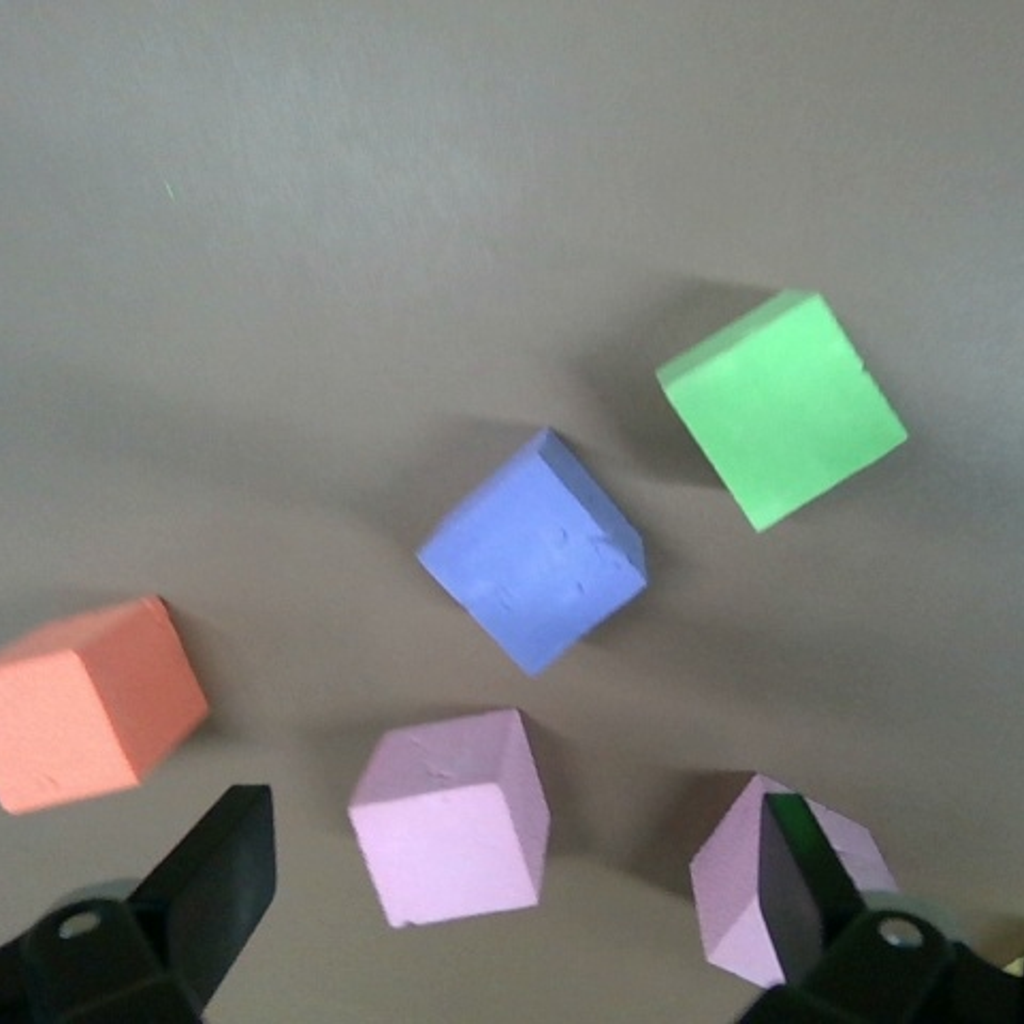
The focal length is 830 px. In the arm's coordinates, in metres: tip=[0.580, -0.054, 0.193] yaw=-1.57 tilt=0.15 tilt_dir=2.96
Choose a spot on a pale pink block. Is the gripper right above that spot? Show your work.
Pale pink block: at (737, 939)
Spot straight below the gripper: (552, 602)
Offset right in the image ≈ 0.073 m
Offset up in the image ≈ -0.148 m
Image right, in the arm's axes = (cos(yaw), sin(yaw)) = (cos(-1.57), sin(-1.57)) = (0.001, -1.000)
Image up, in the arm's axes = (-sin(yaw), cos(yaw)) = (1.000, 0.001)
Move = offset right × image right + offset up × image up = 0.073 × (0.001, -1.000) + (-0.148) × (1.000, 0.001) = (-0.148, -0.073) m
Target = tip + move = (0.580, -0.054) + (-0.148, -0.073) = (0.432, -0.127) m
Distance to move = √((-0.148)² + (-0.073)²) = 0.165 m
Lined up (within 0.02 m)? 0.165 ≥ 0.02, so no
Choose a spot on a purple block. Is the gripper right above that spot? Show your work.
Purple block: at (536, 553)
Spot straight below the gripper: (552, 602)
Offset right in the image ≈ -0.005 m
Offset up in the image ≈ 0.018 m
Image right, in the arm's axes = (cos(yaw), sin(yaw)) = (cos(-1.57), sin(-1.57)) = (0.001, -1.000)
Image up, in the arm's axes = (-sin(yaw), cos(yaw)) = (1.000, 0.001)
Move = offset right × image right + offset up × image up = -0.005 × (0.001, -1.000) + 0.018 × (1.000, 0.001) = (0.018, 0.005) m
Target = tip + move = (0.580, -0.054) + (0.018, 0.005) = (0.598, -0.049) m
Distance to move = √(0.018² + 0.005²) = 0.019 m
Lined up (within 0.02 m)? 0.019 < 0.02, so yes
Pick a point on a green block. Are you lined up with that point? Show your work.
Green block: at (779, 400)
Spot straight below the gripper: (552, 602)
Offset right in the image ≈ 0.079 m
Offset up in the image ≈ 0.072 m
Image right, in the arm's axes = (cos(yaw), sin(yaw)) = (cos(-1.57), sin(-1.57)) = (0.001, -1.000)
Image up, in the arm's axes = (-sin(yaw), cos(yaw)) = (1.000, 0.001)
Move = offset right × image right + offset up × image up = 0.079 × (0.001, -1.000) + 0.072 × (1.000, 0.001) = (0.072, -0.079) m
Target = tip + move = (0.580, -0.054) + (0.072, -0.079) = (0.652, -0.133) m
Distance to move = √(0.072² + (-0.079)²) = 0.107 m
Lined up (within 0.02 m)? 0.107 ≥ 0.02, so no
